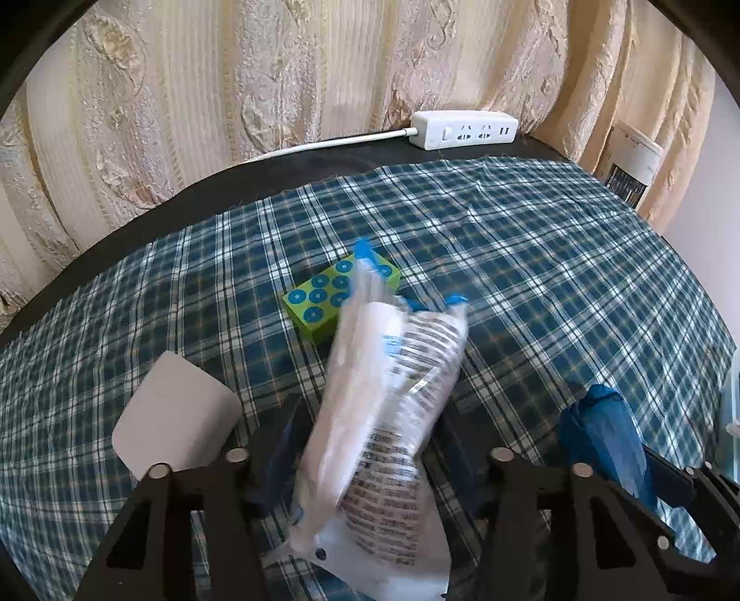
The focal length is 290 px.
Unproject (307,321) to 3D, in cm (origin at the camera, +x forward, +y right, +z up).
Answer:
(13.6, -3.1, 0.2)

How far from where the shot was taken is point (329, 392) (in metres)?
0.09

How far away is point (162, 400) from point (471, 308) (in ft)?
0.54

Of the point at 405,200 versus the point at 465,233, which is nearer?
the point at 465,233

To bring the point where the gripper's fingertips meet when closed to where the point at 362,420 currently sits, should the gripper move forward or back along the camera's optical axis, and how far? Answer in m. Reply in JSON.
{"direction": "back", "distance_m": 0.046}

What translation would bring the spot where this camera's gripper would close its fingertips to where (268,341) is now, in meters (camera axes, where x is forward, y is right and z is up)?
(0.015, -0.055, 0.026)

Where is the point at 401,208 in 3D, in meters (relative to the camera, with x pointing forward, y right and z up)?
(0.212, 0.023, 0.092)

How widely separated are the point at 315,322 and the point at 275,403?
0.04 meters

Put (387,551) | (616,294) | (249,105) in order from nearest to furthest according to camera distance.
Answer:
(387,551)
(616,294)
(249,105)

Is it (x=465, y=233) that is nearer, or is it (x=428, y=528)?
(x=428, y=528)

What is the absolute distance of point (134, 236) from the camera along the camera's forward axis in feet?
0.69

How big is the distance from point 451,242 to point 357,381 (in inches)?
5.42

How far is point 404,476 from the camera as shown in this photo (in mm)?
79

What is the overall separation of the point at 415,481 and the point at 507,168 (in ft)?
1.09

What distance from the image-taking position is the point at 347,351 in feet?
0.32

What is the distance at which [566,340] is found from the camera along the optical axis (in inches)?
5.68

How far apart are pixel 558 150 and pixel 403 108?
29.9cm

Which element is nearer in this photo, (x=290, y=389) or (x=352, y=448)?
(x=352, y=448)

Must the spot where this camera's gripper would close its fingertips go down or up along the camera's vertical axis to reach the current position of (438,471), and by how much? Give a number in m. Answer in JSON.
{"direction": "down", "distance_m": 0.029}

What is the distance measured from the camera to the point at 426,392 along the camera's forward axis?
0.09m

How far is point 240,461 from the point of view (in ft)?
0.23

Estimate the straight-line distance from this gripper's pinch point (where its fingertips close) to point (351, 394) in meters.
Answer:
0.04

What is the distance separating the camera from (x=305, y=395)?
130mm

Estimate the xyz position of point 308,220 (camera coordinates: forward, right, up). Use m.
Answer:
(0.203, -0.049, 0.080)

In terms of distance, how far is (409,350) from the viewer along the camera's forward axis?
9.8 cm

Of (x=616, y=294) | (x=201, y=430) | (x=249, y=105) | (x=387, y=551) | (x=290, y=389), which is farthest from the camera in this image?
(x=249, y=105)

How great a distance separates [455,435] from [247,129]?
0.31 meters
